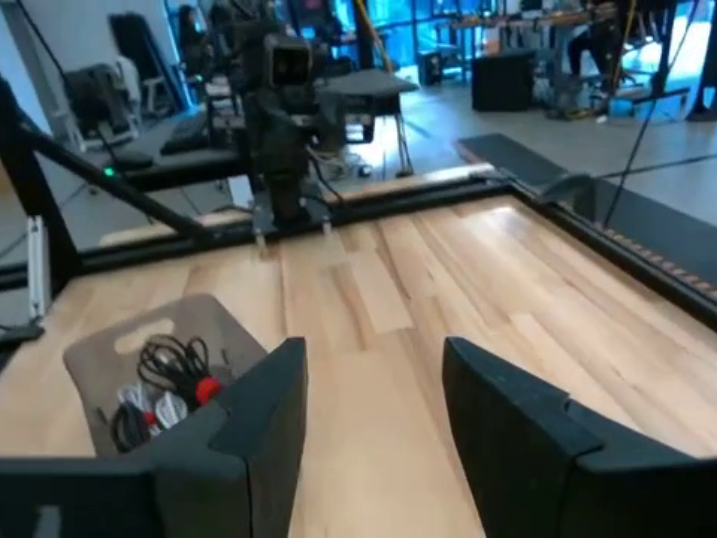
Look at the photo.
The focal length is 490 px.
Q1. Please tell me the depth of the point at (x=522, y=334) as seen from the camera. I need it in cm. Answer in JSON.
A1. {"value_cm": 48.2}

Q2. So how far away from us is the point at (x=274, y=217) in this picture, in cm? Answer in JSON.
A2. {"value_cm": 78.6}

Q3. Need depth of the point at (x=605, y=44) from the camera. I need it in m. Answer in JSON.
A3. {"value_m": 4.305}

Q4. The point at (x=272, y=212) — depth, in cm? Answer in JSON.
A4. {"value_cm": 80.2}

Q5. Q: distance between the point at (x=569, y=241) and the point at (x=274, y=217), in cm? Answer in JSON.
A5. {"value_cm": 43.9}

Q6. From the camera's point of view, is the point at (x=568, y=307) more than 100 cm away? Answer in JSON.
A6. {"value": false}

